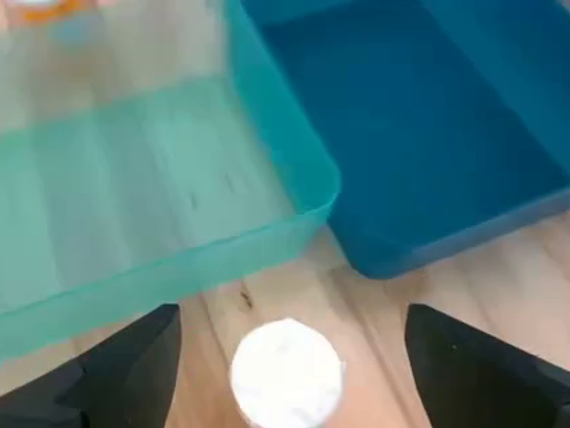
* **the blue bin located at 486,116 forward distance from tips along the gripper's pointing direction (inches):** 9
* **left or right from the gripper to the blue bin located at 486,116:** right
